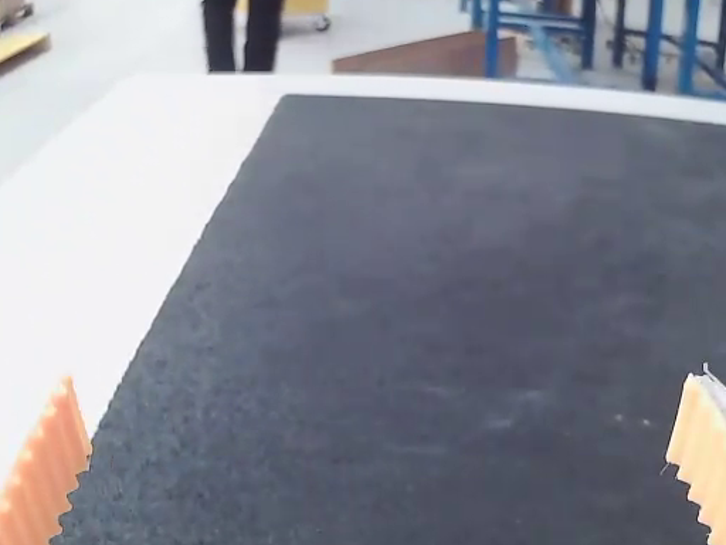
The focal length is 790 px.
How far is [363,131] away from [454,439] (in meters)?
0.499

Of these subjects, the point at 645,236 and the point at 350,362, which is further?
the point at 645,236

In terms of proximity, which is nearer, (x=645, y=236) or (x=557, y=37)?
(x=645, y=236)

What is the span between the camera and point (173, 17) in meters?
5.348

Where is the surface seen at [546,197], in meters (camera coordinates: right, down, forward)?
(0.165, -0.067, 0.690)

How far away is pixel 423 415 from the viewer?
422 millimetres

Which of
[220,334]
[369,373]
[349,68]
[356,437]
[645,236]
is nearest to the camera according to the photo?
[356,437]

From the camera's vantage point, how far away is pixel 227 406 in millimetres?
427

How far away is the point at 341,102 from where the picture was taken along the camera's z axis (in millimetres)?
934

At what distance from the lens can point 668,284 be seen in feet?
1.803

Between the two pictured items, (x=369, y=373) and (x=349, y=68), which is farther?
(x=349, y=68)

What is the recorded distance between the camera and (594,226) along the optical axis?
636 mm

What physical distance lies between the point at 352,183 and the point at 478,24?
3.975 m

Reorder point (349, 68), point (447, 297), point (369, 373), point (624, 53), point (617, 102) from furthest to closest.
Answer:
point (624, 53), point (349, 68), point (617, 102), point (447, 297), point (369, 373)

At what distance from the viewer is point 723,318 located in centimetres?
50.8

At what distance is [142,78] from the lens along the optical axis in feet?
3.509

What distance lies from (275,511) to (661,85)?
12.463 ft

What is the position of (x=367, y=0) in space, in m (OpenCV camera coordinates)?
(0.031, -2.190, 6.008)

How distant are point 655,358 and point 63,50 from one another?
4.930 metres

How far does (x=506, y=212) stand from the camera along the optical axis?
0.661 metres

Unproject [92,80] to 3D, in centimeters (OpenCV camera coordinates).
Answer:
(-147.7, -104.0, 391.7)

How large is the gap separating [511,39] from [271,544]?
3236 mm

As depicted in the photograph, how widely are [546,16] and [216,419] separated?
4613mm
